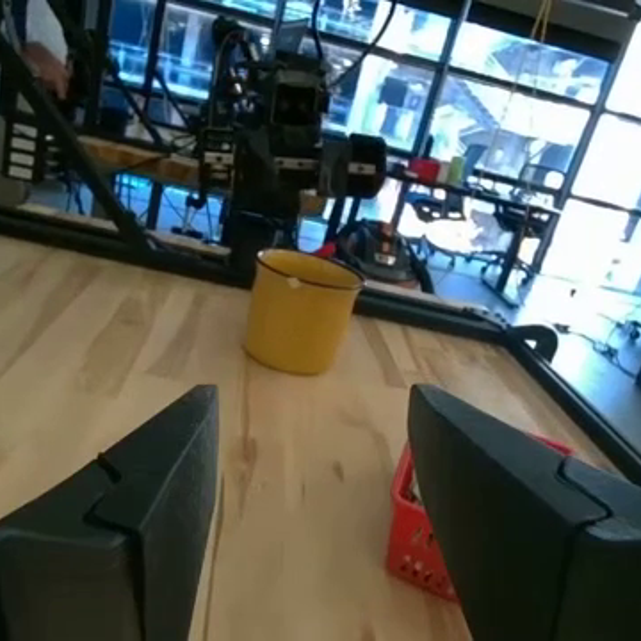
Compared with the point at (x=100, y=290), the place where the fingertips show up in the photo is lower.
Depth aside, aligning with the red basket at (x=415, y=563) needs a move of 7.0 centimetres to the right and 18.6 centimetres down.
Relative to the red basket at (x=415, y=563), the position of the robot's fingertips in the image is higher.
